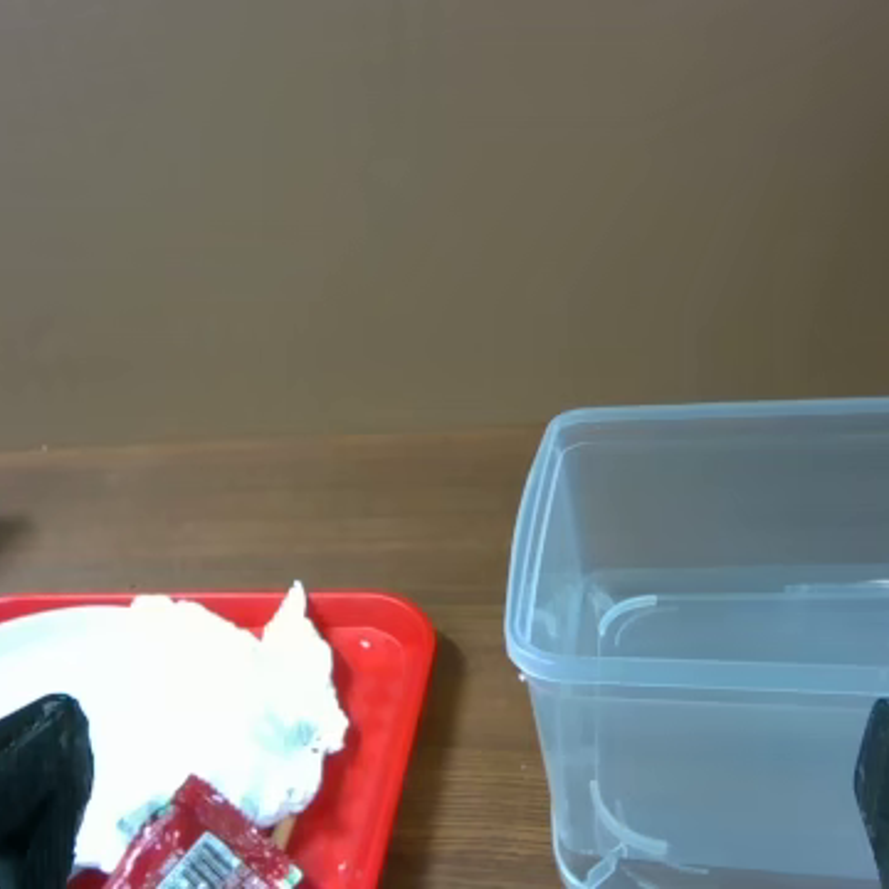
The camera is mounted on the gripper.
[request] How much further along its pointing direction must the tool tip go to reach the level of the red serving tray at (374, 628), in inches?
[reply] Approximately 10.3 in.
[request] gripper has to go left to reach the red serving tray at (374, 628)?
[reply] Yep
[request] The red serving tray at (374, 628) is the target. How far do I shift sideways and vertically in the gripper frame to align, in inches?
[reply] Left by 2.1 in / down by 7.3 in.
